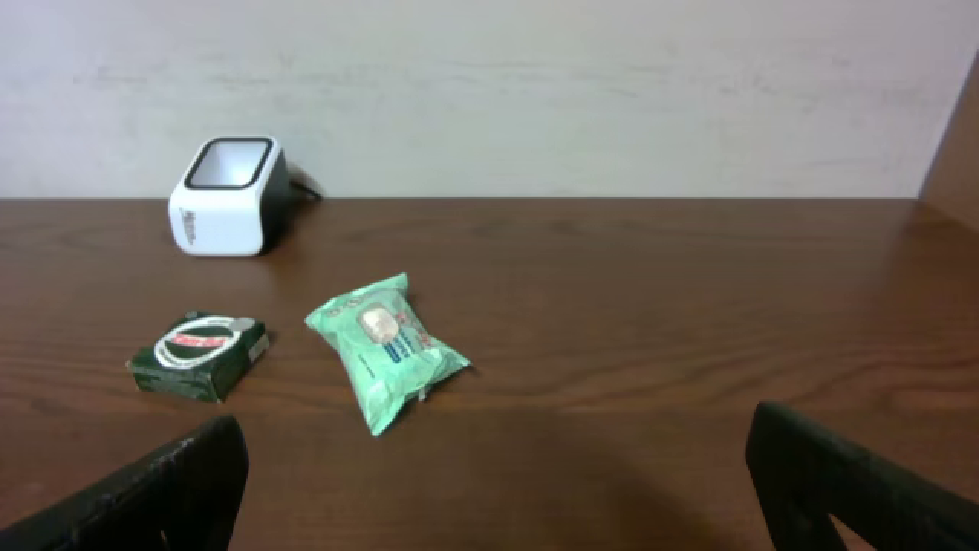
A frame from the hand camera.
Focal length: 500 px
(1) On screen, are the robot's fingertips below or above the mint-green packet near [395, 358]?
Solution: In the picture, the robot's fingertips are below the mint-green packet near [395, 358].
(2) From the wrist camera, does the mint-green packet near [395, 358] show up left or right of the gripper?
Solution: For the mint-green packet near [395, 358], it's left.
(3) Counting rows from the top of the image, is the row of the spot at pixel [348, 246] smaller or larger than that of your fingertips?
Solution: The row number is smaller for the spot at pixel [348, 246].
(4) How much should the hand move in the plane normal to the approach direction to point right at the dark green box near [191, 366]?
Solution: Aligning the claw with the dark green box near [191, 366] in the gripper's own frame takes 0.189 metres left and 0.114 metres down.
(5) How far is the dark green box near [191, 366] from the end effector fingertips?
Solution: The fingertips are 0.291 metres from the dark green box near [191, 366].
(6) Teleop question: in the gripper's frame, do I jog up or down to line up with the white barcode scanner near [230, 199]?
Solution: For pointing at the white barcode scanner near [230, 199], the required vertical shift in the gripper's own frame is down.
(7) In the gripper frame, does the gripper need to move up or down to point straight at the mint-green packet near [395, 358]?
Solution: For pointing at the mint-green packet near [395, 358], the required vertical shift in the end effector's frame is down.
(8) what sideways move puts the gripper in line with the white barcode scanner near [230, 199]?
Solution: Looks like 0.240 metres left.
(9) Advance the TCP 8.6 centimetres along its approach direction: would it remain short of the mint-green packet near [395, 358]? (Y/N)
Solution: Y
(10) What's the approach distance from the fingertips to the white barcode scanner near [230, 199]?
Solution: Around 0.373 metres forward.
